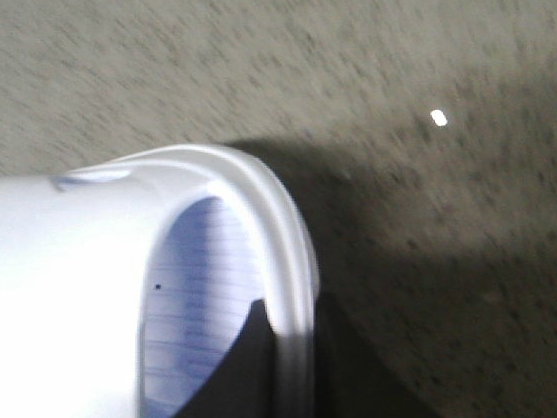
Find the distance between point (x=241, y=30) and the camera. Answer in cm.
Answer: 20.4
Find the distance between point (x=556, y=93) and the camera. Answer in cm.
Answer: 14.5
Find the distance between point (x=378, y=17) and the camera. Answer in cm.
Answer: 17.5
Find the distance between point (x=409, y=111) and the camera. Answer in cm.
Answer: 16.6
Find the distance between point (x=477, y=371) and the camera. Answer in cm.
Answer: 14.6
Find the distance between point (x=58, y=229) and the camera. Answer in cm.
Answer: 15.3
